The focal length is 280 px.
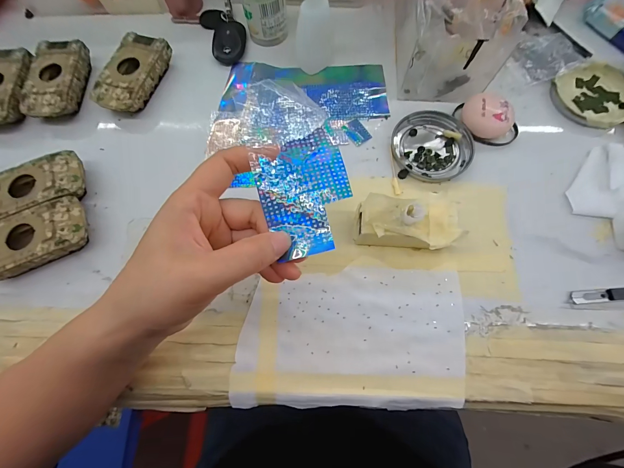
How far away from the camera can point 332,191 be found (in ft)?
0.598

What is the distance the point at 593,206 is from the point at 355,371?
264 mm

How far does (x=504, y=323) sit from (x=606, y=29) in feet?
1.210

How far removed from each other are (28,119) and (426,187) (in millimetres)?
435

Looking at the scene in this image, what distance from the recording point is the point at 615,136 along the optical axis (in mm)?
282

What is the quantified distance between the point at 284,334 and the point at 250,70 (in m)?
0.294

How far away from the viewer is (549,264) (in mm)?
251

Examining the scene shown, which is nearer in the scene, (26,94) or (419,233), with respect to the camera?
(419,233)

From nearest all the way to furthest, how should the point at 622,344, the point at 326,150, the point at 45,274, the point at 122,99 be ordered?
the point at 326,150
the point at 622,344
the point at 45,274
the point at 122,99

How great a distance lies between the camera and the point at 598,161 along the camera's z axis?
27.4 centimetres

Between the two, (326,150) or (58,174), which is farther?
(58,174)

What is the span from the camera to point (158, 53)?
0.311 m

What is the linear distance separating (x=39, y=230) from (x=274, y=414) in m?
0.313

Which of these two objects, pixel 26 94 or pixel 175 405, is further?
pixel 26 94

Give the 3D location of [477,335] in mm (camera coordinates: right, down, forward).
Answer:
(137, 84, 235)

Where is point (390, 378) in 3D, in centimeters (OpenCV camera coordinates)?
(6.2, 11.4, 22.5)

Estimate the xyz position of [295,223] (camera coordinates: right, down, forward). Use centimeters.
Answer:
(-1.1, -0.6, 18.2)

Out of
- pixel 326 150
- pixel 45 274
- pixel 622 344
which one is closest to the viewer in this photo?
pixel 326 150

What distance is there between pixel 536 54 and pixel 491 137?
5.14 inches

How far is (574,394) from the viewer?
0.220 meters

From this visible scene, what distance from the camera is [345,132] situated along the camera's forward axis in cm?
29.9

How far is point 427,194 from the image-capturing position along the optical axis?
0.791ft

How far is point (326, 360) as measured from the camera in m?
0.232
